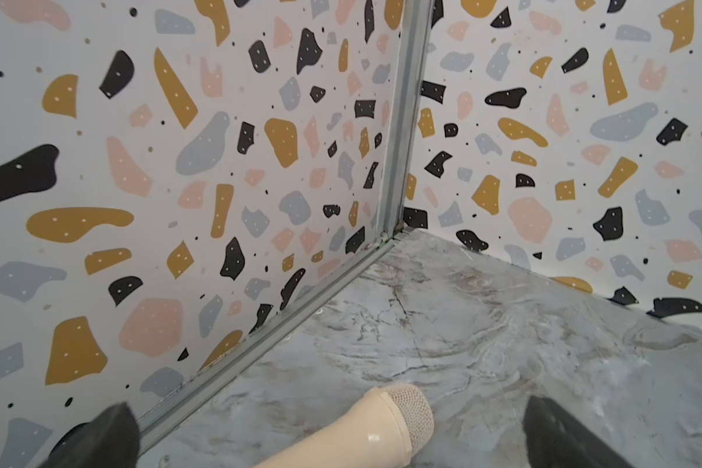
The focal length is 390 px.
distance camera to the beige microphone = 25.0 cm
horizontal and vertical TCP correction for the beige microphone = right 2.5 cm, down 15.4 cm
